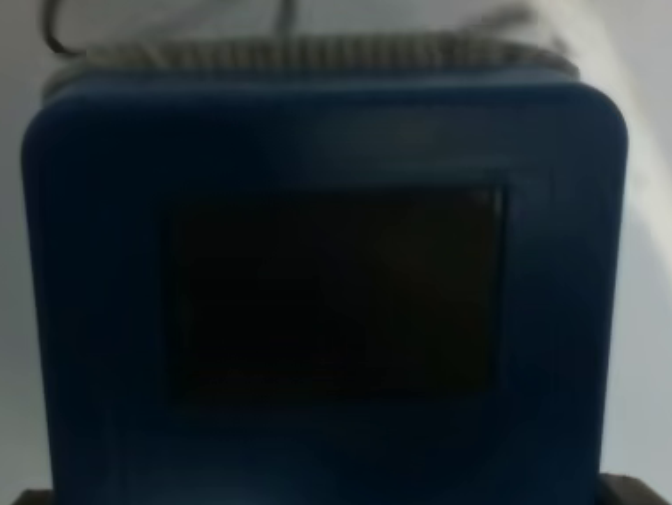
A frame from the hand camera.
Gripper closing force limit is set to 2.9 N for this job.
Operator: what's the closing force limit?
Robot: 2.9 N
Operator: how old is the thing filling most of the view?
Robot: Can't tell its age from a photo.
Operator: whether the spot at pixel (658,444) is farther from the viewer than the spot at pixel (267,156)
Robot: yes
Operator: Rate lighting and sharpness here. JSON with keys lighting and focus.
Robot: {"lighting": "dim", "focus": "blurry"}
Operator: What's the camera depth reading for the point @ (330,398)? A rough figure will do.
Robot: The camera is 95 mm from the point @ (330,398).
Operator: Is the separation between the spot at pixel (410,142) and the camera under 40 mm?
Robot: no
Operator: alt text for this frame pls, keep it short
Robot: Blurry close-up of a blue object with a dark rectangular panel
